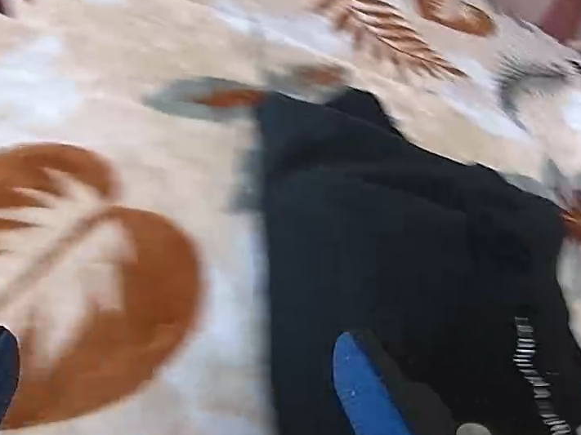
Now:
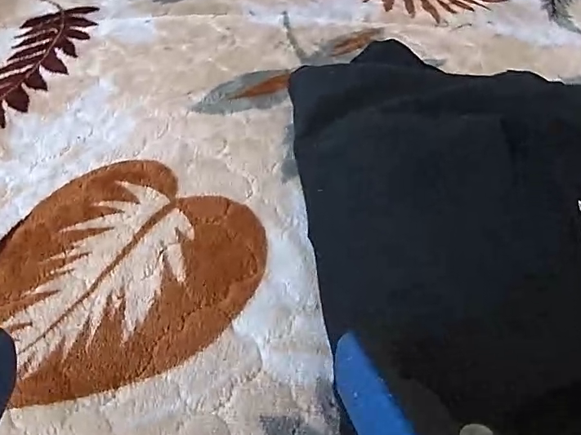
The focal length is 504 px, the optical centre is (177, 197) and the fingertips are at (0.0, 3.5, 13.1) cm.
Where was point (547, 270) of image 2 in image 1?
[480, 377]
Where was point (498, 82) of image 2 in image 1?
[464, 173]
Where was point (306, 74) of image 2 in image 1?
[278, 103]
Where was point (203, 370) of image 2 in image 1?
[122, 421]
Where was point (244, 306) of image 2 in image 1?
[174, 354]
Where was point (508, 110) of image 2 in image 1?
[471, 209]
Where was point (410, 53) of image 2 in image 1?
[380, 110]
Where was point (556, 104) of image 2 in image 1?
[517, 212]
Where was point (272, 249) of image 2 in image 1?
[213, 293]
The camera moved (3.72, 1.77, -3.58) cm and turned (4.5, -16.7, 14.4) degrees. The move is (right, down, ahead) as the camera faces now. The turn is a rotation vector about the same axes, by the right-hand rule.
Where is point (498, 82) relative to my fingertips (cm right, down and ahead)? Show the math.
In image 1: (464, 173)
Lens distortion: noticeable, but triangulation still works here
Without the rotation = (464, 173) rotated by (-4.5, 16.7, -14.4) degrees = (685, 102)
Shift in x = 685 - 498 = 187 px
Pixels from centre = 685 - 177 = 508 px
Depth = (focal length × move right - pixels from centre × move ahead) / shift = (504 × 3.72 - 508 × (-3.58)) / 187 = (1874.88 - (-1818.64)) / 187 = 3693.52 / 187 = 19.8 cm
Right of the camera ≈ 15.2 cm
Down from the camera ≈ -5.4 cm
Offset = (right, down, depth) - fingertips = (15.2, -5.4, 19.8) - (0.0, 3.5, 13.1) = (15.2, -8.9, 6.7) cm
Would closing now pinch that exact spot? no
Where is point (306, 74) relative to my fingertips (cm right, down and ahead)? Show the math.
In image 1: (278, 103)
Lens distortion: small
Without the rotation = (278, 103) rotated by (-4.5, 16.7, -14.4) degrees = (416, 92)
Shift in x = 416 - 306 = 110 px
Pixels from centre = 416 - 177 = 239 px
Depth = (focal length × move right - pixels from centre × move ahead) / shift = (504 × 3.72 - 239 × (-3.58)) / 110 = (1874.88 - (-855.62)) / 110 = 2730.5 / 110 = 24.8 cm
Right of the camera ≈ 6.6 cm
Down from the camera ≈ -6.3 cm
Offset = (right, down, depth) - fingertips = (6.6, -6.3, 24.8) - (0.0, 3.5, 13.1) = (6.6, -9.8, 11.7) cm
Would closing now pinch that exact spot? no
